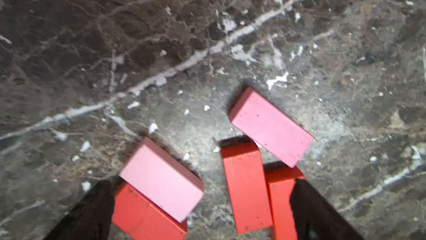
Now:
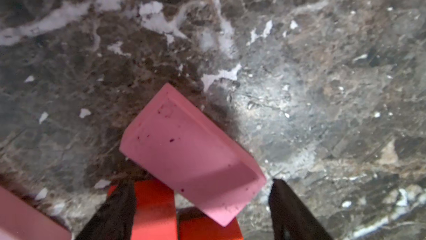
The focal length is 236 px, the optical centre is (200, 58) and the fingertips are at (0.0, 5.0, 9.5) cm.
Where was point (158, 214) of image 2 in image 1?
[252, 160]
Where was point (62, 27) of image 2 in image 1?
[195, 64]
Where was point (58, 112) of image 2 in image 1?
[194, 108]
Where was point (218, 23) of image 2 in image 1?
[272, 51]
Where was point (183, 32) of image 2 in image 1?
[254, 58]
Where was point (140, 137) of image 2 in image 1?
[241, 114]
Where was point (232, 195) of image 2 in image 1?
[294, 147]
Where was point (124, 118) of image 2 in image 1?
[226, 109]
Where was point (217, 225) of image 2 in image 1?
[287, 168]
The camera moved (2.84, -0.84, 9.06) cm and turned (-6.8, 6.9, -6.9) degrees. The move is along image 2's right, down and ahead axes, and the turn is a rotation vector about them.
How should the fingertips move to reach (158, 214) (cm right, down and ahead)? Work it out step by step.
In image 1: (252, 160)
Lens distortion: small
Without the rotation = (252, 160) rotated by (6.8, -6.9, 6.9) degrees = (211, 130)
Parallax in y = 130 - 214 = -84 px
Pixels from centre = 130 - 58 = 72 px
Depth = (focal length * move down - pixels from centre * move ahead) / parallax = (236 * (-0.84) - 72 * 9.06) / (-84) = (-198.24 - 652.32) / (-84) = -850.56 / (-84) = 10.1 cm
Right of the camera: about -1.8 cm
Down from the camera: about 6.2 cm
From the fingertips = (right, down, depth) - fingertips = (-1.8, 6.2, 10.1) - (0.0, 5.0, 9.5) = (-1.8, 1.2, 0.6) cm
Would closing now pinch that exact spot? maybe
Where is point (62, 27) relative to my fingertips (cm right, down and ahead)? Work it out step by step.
In image 1: (195, 64)
Lens distortion: small
Without the rotation = (195, 64) rotated by (6.8, -6.9, 6.9) degrees = (167, 33)
Parallax in x = 167 - 62 = 105 px
Pixels from centre = 167 - 200 = -33 px
Depth = (focal length * move right - pixels from centre * move ahead) / parallax = (236 * 2.84 - (-33) * 9.06) / 105 = (670.24 - (-298.98)) / 105 = 969.22 / 105 = 9.2 cm
Right of the camera = (x - centre x) * depth / focal length = (62 - 200) * 9.2 / 236 = -5.4 cm
Down from the camera = (y - centre y) * depth / focal length = (27 - 58) * 9.2 / 236 = -1.2 cm
From the fingertips = (right, down, depth) - fingertips = (-5.4, -1.2, 9.2) - (0.0, 5.0, 9.5) = (-5.4, -6.2, -0.3) cm
Would closing now pinch that exact spot? no
